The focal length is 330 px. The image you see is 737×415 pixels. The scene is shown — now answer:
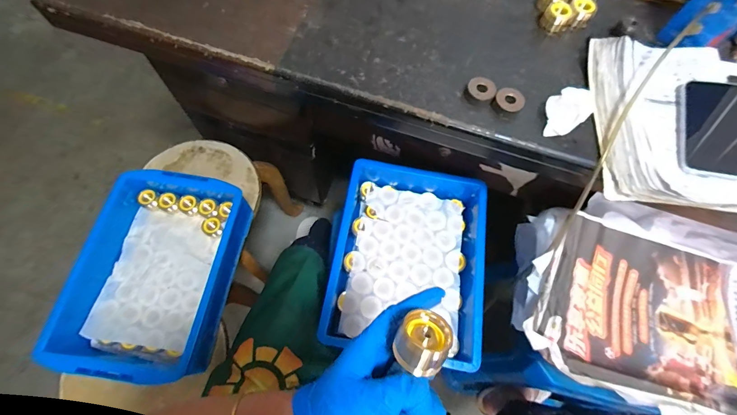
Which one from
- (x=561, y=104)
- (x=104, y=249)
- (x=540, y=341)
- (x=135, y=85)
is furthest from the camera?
(x=135, y=85)

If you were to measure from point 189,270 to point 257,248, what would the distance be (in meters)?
0.539

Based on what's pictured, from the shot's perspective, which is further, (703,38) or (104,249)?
(104,249)

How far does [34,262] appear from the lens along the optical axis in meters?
1.098

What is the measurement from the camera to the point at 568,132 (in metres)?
0.448

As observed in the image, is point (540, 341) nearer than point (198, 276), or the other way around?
point (540, 341)

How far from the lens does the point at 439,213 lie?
671 mm

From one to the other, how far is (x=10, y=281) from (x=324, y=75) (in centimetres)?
132.9

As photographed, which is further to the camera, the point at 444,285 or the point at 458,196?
the point at 458,196

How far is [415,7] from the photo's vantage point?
0.537 meters

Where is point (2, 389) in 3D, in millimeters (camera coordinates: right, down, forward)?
(-1002, 498, 907)

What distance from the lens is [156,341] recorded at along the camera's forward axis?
23.39 inches

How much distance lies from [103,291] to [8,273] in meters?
0.822

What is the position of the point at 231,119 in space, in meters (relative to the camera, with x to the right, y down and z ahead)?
(-0.346, -0.224, 0.840)

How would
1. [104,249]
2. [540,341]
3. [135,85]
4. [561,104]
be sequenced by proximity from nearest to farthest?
1. [561,104]
2. [540,341]
3. [104,249]
4. [135,85]

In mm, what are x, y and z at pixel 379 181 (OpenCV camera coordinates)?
(23, -55, 702)

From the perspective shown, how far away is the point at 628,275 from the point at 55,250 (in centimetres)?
161.0

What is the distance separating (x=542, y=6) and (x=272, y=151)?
0.701m

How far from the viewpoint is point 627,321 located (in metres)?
0.546

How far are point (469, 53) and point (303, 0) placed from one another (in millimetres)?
274

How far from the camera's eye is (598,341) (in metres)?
0.533

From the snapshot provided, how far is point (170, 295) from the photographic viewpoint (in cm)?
62.1

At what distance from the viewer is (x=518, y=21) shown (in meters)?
0.544
